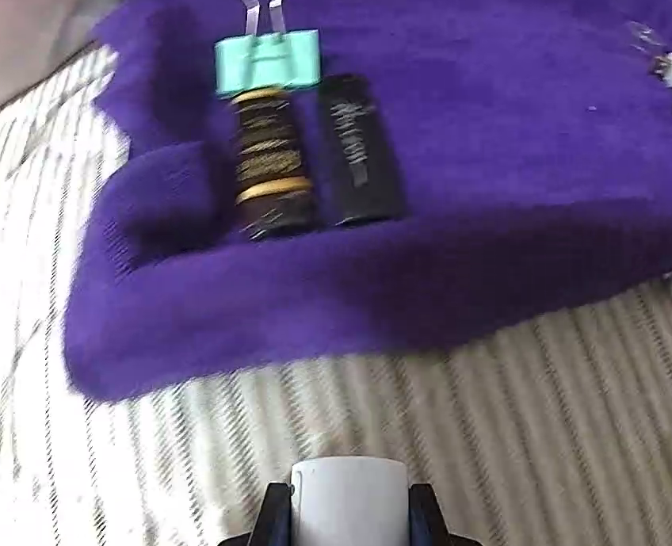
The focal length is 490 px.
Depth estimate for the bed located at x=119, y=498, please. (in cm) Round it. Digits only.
12
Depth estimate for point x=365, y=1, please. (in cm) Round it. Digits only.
24
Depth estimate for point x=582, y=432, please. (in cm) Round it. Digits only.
13
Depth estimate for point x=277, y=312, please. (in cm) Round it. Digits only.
12
